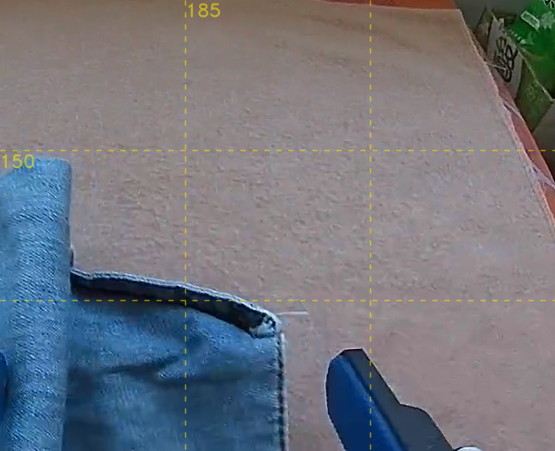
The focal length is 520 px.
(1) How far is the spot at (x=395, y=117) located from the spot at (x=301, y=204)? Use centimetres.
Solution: Roughly 8.9 centimetres
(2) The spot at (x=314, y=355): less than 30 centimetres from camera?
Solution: Yes
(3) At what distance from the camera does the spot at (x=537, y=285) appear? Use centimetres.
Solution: Roughly 23.7 centimetres
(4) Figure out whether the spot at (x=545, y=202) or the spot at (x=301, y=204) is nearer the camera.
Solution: The spot at (x=301, y=204)
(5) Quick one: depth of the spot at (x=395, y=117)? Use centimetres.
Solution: Roughly 28.0 centimetres
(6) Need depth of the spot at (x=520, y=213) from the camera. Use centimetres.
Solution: Roughly 26.0 centimetres
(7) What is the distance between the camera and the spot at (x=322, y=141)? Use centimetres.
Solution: Roughly 25.7 centimetres
